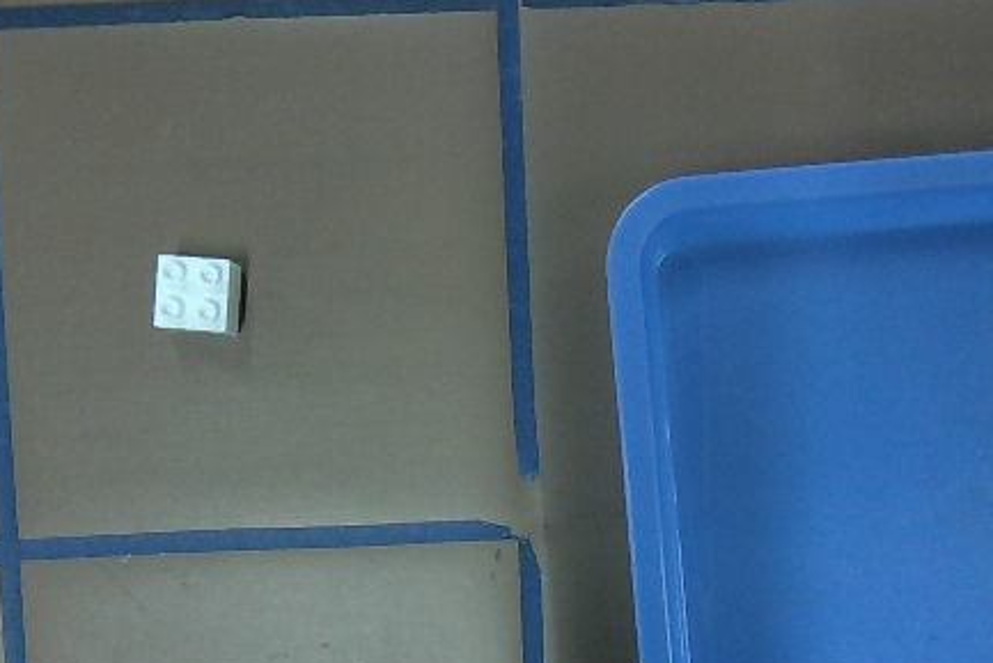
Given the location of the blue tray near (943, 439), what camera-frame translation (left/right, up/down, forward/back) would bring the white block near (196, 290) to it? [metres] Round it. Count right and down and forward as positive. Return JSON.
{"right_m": 0.34, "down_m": 0.07, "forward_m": 0.02}
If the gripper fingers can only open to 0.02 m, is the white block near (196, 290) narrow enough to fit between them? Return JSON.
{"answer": false}
